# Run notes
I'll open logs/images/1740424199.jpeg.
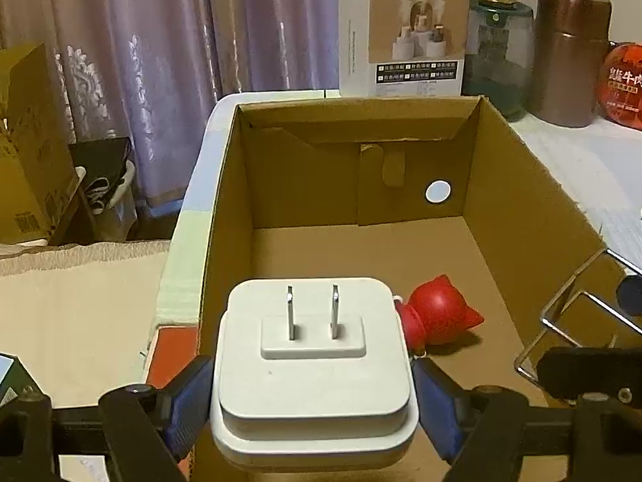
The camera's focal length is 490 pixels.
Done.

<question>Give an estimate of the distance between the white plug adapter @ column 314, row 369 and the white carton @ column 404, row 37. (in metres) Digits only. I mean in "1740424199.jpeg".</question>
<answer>0.507</answer>
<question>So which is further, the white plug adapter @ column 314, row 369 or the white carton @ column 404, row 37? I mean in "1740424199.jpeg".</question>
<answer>white carton</answer>
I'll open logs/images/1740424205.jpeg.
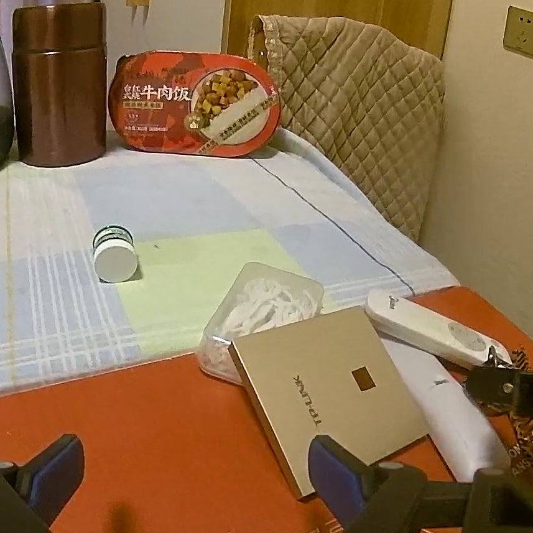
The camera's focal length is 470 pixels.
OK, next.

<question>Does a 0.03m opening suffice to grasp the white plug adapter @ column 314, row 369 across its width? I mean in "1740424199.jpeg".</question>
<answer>No</answer>
